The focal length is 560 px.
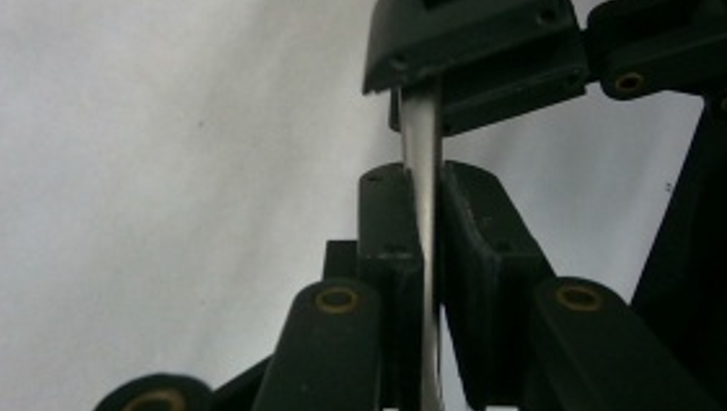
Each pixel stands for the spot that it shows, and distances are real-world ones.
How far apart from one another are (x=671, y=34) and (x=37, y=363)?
0.552ft

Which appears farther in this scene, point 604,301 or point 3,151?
point 3,151

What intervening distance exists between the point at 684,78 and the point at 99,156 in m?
0.144

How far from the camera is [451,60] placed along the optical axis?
0.099 m

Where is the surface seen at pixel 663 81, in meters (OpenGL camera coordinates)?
(0.057, 0.024, -0.104)

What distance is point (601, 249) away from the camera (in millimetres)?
178

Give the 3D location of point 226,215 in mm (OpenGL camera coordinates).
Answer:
(-39, -3, -160)

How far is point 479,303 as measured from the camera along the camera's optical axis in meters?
0.076

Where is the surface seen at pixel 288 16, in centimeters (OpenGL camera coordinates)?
(-2.2, 5.7, -16.5)

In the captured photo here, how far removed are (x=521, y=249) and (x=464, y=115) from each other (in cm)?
3.6

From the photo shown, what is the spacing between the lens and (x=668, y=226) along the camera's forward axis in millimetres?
181

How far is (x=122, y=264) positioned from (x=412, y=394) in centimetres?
10.5

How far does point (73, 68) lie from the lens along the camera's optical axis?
155 millimetres

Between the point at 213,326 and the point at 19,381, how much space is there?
5.0 cm

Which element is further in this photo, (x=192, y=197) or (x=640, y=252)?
(x=640, y=252)

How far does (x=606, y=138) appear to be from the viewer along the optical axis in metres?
0.180

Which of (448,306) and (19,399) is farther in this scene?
(19,399)

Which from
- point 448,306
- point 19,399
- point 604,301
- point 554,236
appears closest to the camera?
point 604,301

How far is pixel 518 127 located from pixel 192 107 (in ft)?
0.325

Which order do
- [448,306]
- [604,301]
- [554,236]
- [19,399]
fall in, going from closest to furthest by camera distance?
1. [604,301]
2. [448,306]
3. [19,399]
4. [554,236]

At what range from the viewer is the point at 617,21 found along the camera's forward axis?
0.346 ft

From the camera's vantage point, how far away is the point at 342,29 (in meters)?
0.168

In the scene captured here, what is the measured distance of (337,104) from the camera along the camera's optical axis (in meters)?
0.167
